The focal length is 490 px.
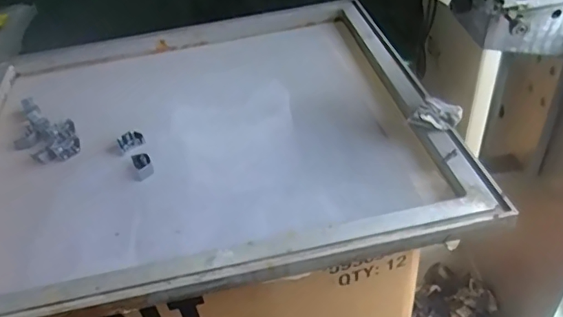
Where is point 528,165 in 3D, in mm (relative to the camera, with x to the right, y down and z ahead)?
(391, 11, 775)

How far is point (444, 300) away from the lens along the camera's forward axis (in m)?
1.04

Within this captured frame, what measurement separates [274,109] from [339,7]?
284 mm

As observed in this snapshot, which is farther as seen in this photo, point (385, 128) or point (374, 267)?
point (385, 128)

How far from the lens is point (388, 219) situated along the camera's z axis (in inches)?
21.04

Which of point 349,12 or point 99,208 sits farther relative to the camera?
point 349,12

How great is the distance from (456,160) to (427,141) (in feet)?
0.16

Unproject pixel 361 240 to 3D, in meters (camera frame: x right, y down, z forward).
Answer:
(0.084, 0.086, 0.513)

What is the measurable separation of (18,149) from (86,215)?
0.539 ft

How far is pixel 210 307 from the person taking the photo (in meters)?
0.58

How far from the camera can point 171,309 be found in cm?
56.2

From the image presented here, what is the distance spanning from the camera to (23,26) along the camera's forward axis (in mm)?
1292

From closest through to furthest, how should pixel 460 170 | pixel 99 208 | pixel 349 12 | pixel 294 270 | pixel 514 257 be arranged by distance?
pixel 294 270 < pixel 460 170 < pixel 99 208 < pixel 349 12 < pixel 514 257

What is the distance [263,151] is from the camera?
0.76 metres

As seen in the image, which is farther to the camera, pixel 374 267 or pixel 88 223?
pixel 88 223

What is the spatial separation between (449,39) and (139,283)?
119.0cm

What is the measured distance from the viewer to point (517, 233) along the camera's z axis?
101.8cm

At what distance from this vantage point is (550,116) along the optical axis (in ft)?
2.28

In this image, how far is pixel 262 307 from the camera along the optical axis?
0.60 m

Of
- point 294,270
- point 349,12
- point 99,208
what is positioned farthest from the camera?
point 349,12

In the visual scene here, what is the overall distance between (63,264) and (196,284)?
0.918 feet

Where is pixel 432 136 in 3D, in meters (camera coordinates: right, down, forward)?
(0.192, -0.028, 0.623)

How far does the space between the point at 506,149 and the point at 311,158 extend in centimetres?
33.7
